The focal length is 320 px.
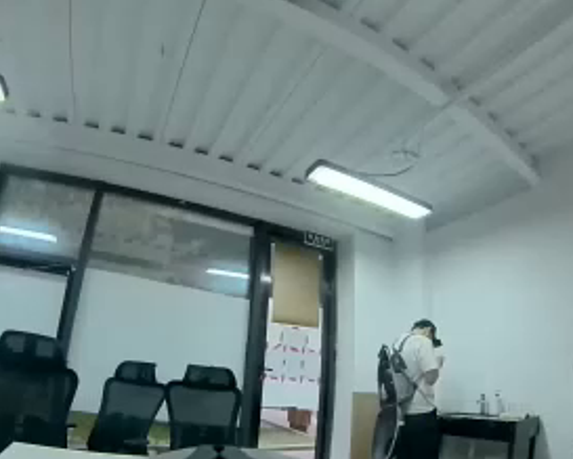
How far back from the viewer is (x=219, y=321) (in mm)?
2703

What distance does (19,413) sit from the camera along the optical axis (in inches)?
35.25

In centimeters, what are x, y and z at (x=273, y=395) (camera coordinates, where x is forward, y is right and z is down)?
(265.8, -7.0, 151.5)

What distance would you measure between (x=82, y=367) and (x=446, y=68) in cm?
334.2

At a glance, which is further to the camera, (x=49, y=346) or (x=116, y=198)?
(x=116, y=198)

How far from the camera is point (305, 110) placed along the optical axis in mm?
2349

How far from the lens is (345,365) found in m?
2.92

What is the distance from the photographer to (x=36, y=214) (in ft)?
7.27

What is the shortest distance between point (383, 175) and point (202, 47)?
1797 mm

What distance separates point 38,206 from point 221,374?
2151 mm

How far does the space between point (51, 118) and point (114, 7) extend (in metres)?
1.24

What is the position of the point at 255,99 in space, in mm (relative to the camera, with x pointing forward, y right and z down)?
(2247, -200, -936)

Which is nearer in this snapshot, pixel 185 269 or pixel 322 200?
pixel 185 269

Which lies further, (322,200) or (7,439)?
(322,200)

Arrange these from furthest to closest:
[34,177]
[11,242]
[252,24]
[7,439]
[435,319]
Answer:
1. [435,319]
2. [34,177]
3. [11,242]
4. [252,24]
5. [7,439]

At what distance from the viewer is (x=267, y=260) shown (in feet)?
10.41

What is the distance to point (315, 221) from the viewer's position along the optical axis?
3.36 meters

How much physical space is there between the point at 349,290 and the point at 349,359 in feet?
2.30

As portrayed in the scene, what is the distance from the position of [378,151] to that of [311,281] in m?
1.44

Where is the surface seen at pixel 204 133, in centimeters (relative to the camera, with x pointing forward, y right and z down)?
(254.0, -64.5, -81.0)

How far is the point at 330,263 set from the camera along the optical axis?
3526 mm

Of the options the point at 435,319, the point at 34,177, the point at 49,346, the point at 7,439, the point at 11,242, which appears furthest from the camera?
the point at 435,319

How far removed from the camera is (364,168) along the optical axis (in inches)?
116.65
